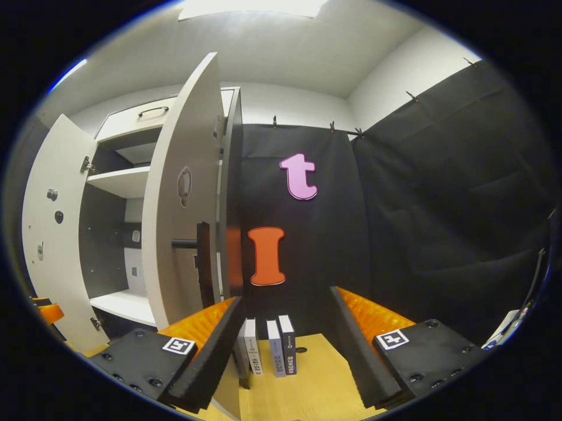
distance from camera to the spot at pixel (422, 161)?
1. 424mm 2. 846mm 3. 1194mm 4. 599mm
4
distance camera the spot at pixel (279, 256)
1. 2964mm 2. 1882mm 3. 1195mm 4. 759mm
4
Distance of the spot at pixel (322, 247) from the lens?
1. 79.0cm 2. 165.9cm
1
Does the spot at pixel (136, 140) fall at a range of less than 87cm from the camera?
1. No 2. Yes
2
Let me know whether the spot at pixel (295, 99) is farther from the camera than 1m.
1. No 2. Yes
2
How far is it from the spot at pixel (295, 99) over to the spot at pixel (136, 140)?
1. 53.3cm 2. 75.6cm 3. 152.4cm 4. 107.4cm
3
